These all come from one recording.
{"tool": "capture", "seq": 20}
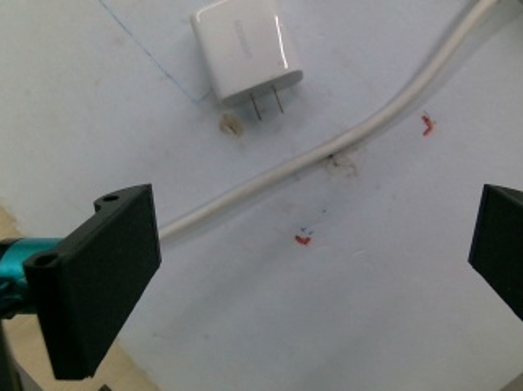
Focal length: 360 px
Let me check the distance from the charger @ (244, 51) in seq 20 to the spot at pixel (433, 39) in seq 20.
10.7cm

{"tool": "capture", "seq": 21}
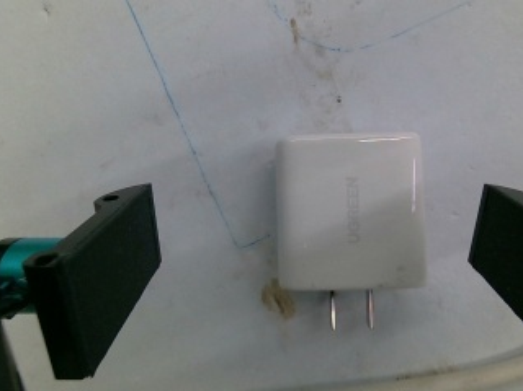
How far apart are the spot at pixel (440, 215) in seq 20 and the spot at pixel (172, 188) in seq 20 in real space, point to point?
15.7cm

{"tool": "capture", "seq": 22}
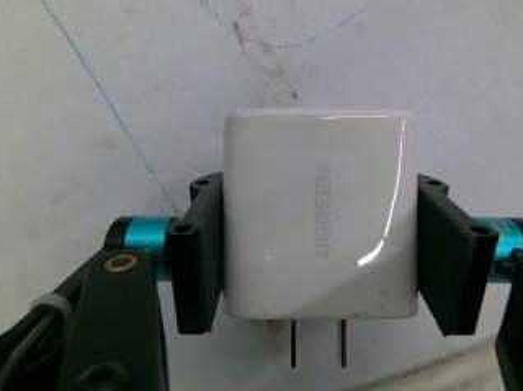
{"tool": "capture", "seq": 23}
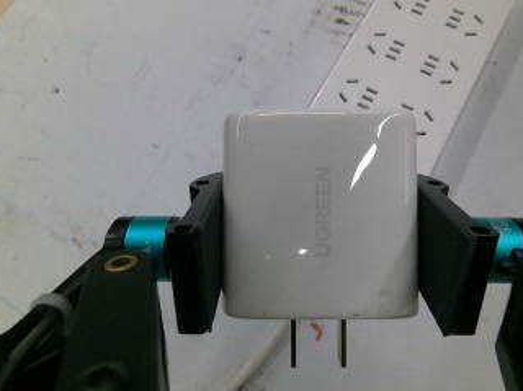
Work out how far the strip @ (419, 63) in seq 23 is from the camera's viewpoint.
23.4cm

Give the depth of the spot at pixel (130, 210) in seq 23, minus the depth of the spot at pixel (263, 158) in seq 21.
11.6cm

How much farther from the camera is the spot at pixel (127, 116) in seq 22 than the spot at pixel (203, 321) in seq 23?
5.7cm

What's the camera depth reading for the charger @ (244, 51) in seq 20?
18.0cm

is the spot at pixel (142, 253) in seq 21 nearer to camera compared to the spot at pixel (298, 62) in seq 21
yes

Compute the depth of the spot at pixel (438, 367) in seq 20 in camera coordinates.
19.8cm

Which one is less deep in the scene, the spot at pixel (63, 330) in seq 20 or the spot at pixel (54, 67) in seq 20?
the spot at pixel (63, 330) in seq 20

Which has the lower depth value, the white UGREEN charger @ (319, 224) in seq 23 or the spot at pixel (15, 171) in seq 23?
the white UGREEN charger @ (319, 224) in seq 23

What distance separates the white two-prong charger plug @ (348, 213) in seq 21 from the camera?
10.5cm

